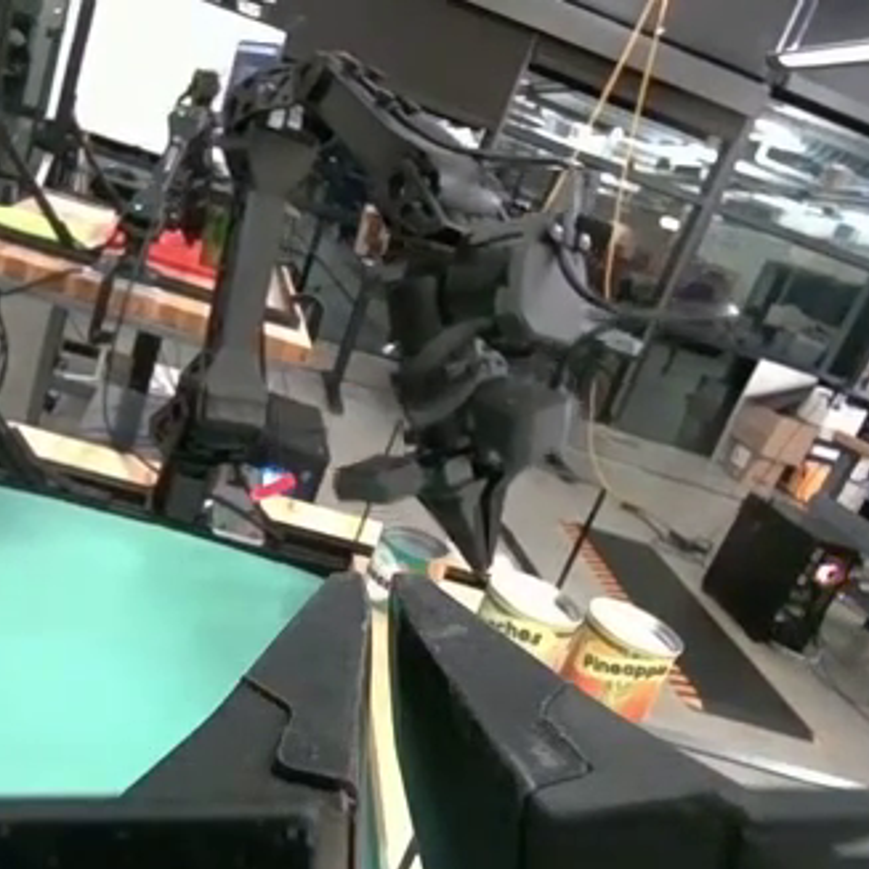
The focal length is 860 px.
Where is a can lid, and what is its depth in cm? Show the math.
Location: (617, 615)
Edges: (591, 601), (675, 652)
Apparent size = sqrt((675 - 591)^2 + (652 - 601)^2) = 98 px
True size: about 6.5 cm
Distance from the camera = focal length * true size / apparent size = 860 * 6.5 / 98 = 57.0 cm
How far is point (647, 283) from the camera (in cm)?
463.6
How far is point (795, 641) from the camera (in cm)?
354.5
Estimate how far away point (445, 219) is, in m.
0.518
